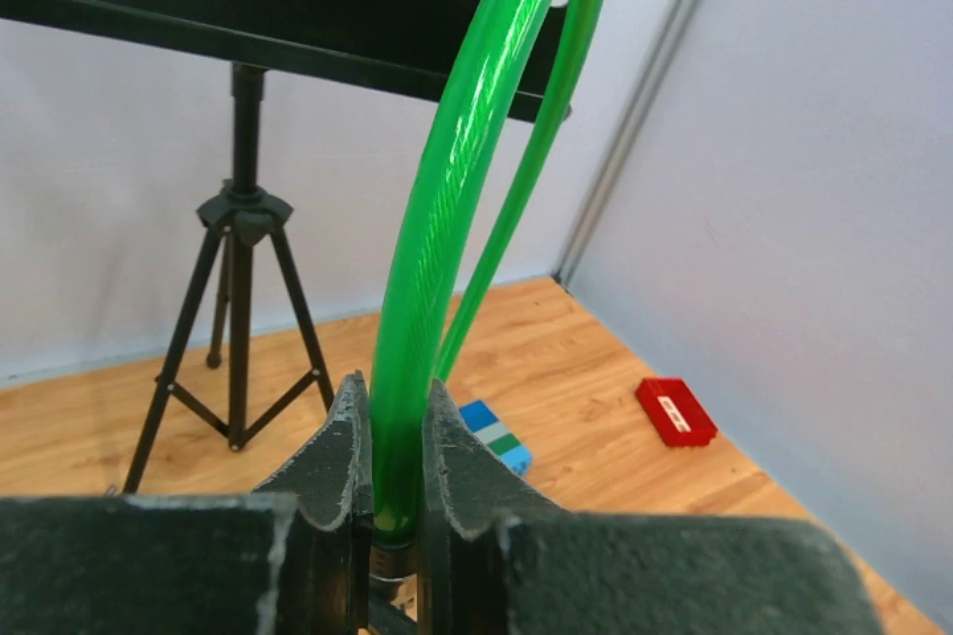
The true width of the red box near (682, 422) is 10.6 cm.
